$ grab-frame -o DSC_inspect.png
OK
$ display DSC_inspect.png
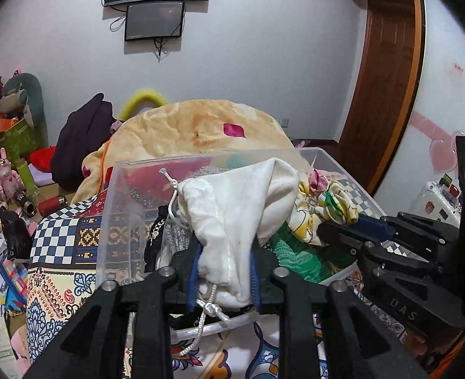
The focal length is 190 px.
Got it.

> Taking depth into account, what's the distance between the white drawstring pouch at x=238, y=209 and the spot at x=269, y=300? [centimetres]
about 6.2 centimeters
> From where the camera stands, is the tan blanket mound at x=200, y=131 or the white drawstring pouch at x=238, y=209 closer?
the white drawstring pouch
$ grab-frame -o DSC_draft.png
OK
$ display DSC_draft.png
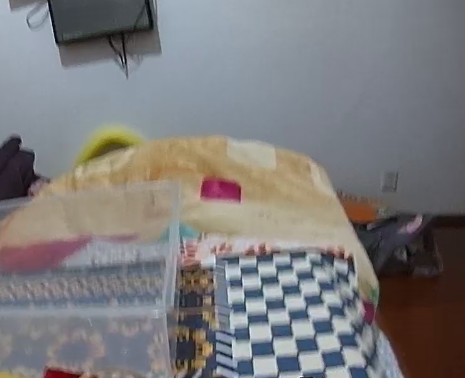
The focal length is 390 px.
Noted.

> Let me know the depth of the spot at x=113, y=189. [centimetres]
about 30.8 centimeters
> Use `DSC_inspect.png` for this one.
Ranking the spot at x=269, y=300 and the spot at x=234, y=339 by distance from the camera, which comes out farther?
the spot at x=234, y=339
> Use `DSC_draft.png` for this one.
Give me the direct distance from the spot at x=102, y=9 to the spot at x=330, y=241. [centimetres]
about 124.4 centimeters
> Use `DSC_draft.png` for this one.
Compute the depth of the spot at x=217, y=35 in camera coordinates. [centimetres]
about 153.2 centimeters
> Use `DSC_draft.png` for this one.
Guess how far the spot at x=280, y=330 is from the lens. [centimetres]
about 25.3 centimeters
